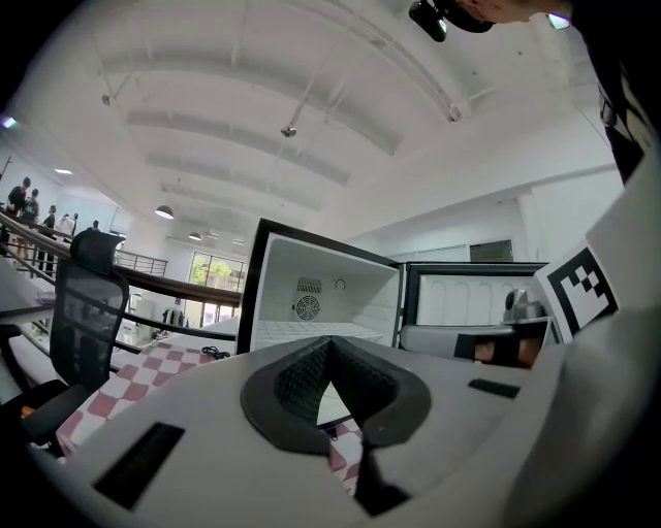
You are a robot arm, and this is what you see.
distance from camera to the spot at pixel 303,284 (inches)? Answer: 19.4 inches
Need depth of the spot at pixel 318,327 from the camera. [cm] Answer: 44.1 centimeters
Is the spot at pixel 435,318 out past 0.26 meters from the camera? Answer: Yep
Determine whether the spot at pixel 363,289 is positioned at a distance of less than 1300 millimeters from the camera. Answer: Yep
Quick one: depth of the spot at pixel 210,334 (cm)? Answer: 65.8 centimeters
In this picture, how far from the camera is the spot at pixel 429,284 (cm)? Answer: 36.9 centimeters
